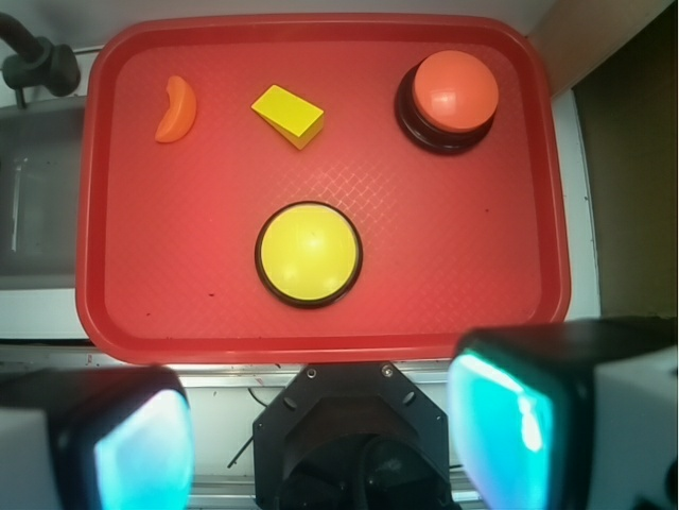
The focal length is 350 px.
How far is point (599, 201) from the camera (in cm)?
29.4
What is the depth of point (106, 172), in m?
0.294
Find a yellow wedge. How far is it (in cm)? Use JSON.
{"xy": [289, 114], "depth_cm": 28.1}
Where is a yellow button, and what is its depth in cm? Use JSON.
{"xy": [308, 253], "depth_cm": 25.7}
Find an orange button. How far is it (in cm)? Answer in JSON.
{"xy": [454, 96], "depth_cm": 26.7}
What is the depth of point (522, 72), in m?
0.306
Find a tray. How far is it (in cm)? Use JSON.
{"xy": [191, 287], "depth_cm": 29.0}
